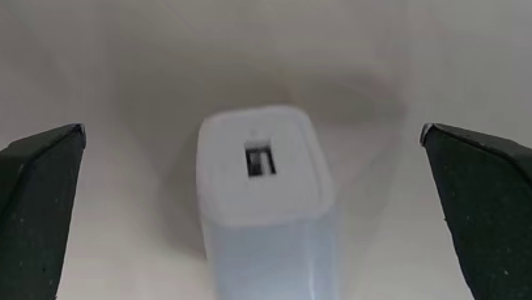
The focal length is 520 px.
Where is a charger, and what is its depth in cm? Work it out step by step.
Location: (267, 239)
Endpoints: (209, 267), (334, 250)
Size in the image = √((334 - 209)² + (267 - 250)²) = 126 px
Real size ≈ 2.3 cm
Distance from the camera = focal length × real size / size in the image = 520 × 2.3 / 126 = 9.5 cm
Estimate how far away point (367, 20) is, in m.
0.099
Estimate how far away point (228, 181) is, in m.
0.092
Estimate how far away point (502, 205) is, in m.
0.077
